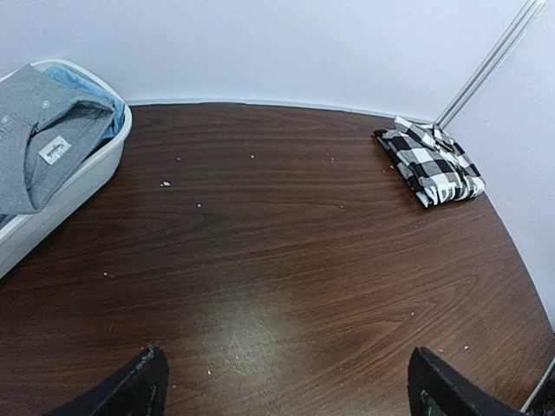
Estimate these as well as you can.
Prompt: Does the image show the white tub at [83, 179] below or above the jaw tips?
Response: above

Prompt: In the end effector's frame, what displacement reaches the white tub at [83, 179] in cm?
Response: left by 21.5, up by 1.7, forward by 18.4

